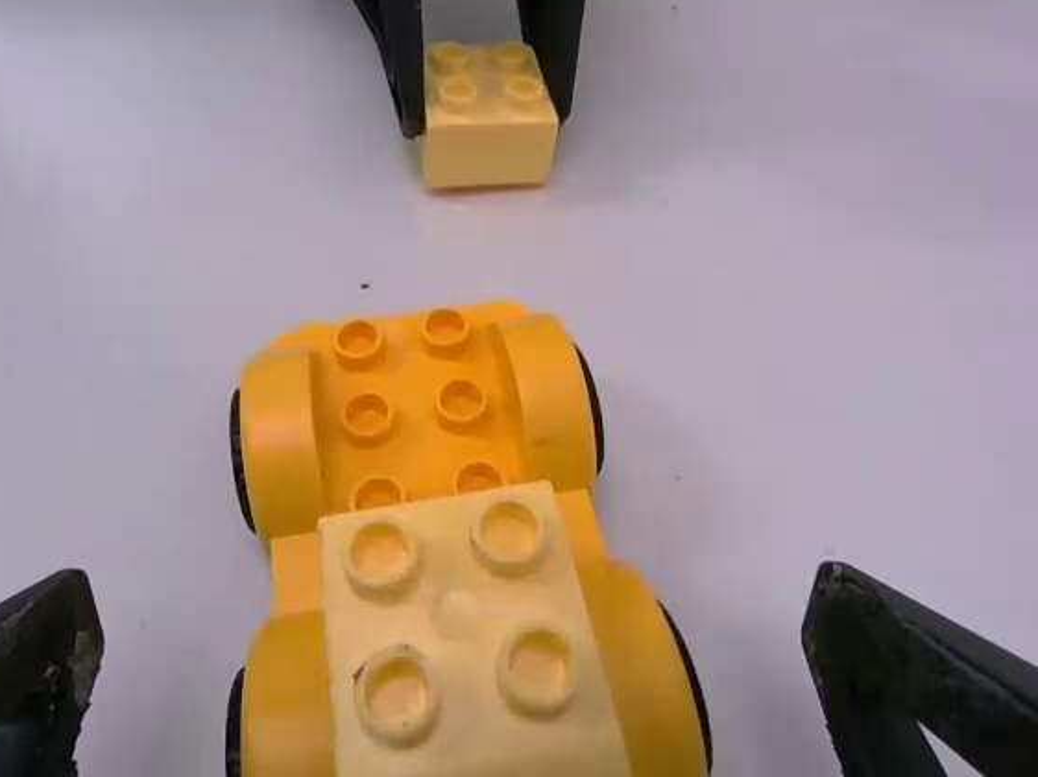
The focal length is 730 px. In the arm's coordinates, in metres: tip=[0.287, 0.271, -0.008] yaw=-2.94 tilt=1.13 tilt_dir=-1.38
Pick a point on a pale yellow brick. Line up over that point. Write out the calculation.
Pale yellow brick: at (477, 630)
Spot straight below the gripper: (454, 607)
Error right in the image ≈ 0.003 m
Error up in the image ≈ -0.006 m
Image right, in the arm's axes = (cos(yaw), sin(yaw)) = (cos(-2.94), sin(-2.94)) = (-0.980, -0.200)
Image up, in the arm's axes = (-sin(yaw), cos(yaw)) = (0.200, -0.980)
Move = error right × image right + error up × image up = 0.003 × (-0.980, -0.200) + (-0.006) × (0.200, -0.980) = (-0.004, 0.005) m
Target = tip + move = (0.287, 0.271) + (-0.004, 0.005) = (0.283, 0.276) m
Length of the move = √((-0.004)² + 0.005²) = 0.006 m
Lined up before moving (within 0.02 m)? 0.006 < 0.02, so yes
